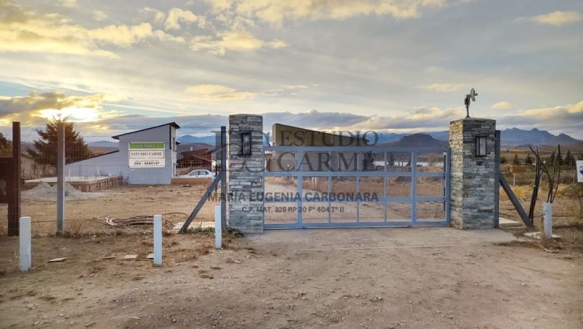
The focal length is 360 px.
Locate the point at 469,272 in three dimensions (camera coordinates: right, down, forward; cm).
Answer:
(318, 192, 649)

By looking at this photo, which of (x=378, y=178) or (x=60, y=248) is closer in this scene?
(x=60, y=248)

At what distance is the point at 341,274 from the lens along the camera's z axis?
6.29 meters

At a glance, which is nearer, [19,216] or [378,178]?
[19,216]

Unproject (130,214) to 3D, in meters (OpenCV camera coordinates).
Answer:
(-5.89, 1.83, 13.34)

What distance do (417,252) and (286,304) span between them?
3.95 meters

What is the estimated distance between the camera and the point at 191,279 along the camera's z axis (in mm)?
5867

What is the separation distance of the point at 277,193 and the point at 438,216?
16.7ft

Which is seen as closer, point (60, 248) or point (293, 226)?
point (60, 248)

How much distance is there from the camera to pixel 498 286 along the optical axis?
5.77 meters

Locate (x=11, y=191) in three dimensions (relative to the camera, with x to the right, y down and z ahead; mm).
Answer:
(-7032, 668, 9125)

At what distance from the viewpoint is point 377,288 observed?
562 centimetres

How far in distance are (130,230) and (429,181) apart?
33.1ft

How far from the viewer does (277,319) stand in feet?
14.8

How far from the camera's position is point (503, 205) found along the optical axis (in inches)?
610

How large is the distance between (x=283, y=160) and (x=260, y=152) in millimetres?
4288

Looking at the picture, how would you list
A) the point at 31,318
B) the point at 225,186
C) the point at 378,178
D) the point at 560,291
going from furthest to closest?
the point at 378,178
the point at 225,186
the point at 560,291
the point at 31,318

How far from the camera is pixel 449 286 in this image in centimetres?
573

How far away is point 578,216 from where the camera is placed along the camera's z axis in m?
11.5

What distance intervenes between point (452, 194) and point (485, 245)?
7.45ft

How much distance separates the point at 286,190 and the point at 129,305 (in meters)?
8.41

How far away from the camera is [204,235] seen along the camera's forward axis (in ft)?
29.8

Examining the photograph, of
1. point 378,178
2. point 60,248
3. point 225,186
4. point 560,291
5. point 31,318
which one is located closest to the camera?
point 31,318
